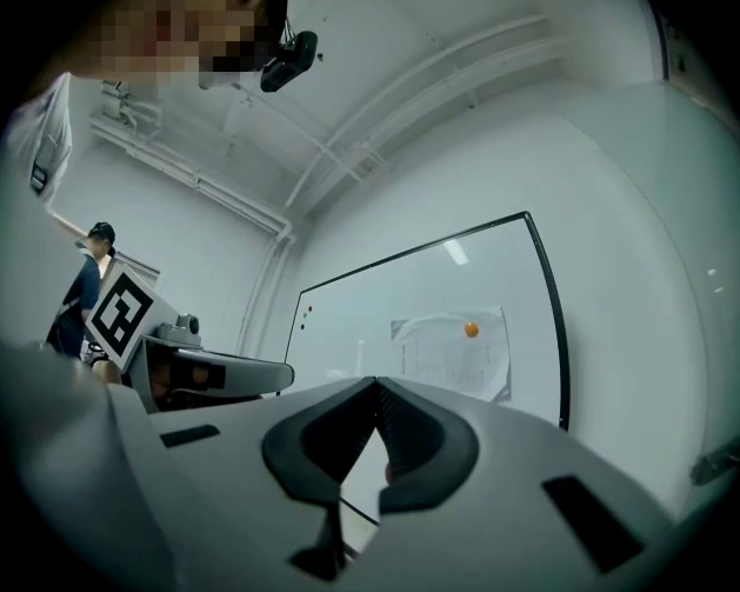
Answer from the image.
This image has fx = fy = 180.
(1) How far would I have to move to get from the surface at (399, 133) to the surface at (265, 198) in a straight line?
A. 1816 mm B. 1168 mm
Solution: A.
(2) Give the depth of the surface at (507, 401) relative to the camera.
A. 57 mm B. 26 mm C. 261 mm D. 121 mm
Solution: C.
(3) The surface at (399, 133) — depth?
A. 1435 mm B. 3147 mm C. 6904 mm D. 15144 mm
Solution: A.
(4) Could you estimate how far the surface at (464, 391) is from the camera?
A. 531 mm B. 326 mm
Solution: B.
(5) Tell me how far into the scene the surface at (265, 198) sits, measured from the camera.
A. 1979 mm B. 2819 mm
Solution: A.
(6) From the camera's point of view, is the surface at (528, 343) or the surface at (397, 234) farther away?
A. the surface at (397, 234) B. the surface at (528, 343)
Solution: A.
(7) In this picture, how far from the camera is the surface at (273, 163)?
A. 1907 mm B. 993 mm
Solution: A.
